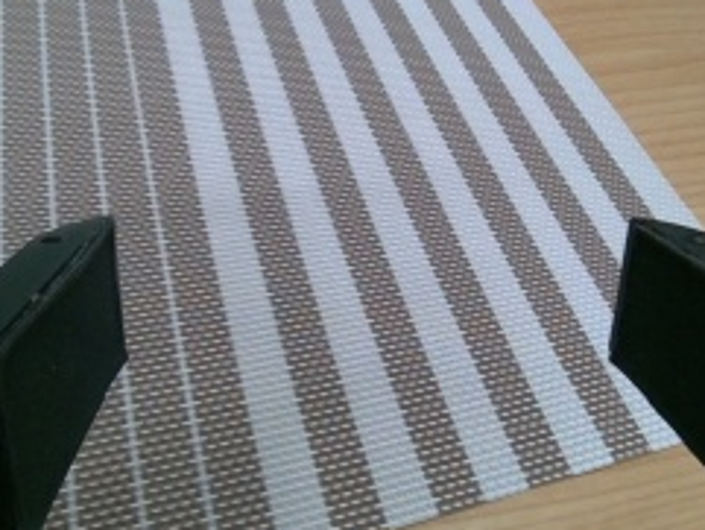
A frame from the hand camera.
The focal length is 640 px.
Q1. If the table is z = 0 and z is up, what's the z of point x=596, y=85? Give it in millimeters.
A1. approximately 0 mm

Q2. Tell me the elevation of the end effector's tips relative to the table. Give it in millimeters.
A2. approximately 44 mm

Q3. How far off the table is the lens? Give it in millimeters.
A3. approximately 134 mm

